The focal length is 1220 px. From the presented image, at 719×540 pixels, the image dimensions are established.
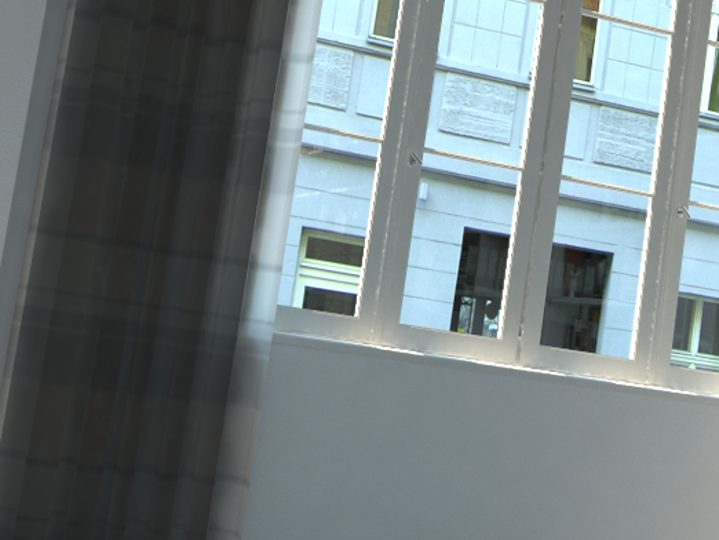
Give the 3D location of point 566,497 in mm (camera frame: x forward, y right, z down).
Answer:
(4258, 699, 768)

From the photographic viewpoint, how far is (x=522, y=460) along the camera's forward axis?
4.20 metres

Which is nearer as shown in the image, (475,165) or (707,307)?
(475,165)

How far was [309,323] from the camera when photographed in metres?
4.02

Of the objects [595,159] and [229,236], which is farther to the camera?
[595,159]

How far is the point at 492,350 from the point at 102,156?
5.04 ft

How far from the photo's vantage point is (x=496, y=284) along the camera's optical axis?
4275 mm

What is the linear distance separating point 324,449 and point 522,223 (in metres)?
1.06

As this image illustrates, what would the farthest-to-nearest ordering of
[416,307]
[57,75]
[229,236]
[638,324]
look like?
[638,324] → [416,307] → [229,236] → [57,75]

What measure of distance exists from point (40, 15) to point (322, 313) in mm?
1323

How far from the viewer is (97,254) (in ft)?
12.0

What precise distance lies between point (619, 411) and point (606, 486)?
0.86ft

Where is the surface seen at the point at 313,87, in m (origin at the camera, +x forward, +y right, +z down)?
(4.02, -0.15, -0.61)

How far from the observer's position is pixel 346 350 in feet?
13.0

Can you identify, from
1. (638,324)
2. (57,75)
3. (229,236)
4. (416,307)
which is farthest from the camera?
(638,324)

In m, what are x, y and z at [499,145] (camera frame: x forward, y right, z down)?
(4.27, 0.49, -0.44)

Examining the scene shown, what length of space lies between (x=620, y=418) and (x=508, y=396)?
1.44 feet

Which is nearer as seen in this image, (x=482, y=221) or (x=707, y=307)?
(x=482, y=221)

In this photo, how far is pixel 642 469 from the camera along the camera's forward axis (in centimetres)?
436

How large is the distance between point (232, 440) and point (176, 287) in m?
0.51

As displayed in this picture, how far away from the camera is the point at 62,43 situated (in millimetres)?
3533

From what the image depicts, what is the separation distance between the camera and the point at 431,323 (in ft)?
13.7

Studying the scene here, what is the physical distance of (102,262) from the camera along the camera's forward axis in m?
3.67
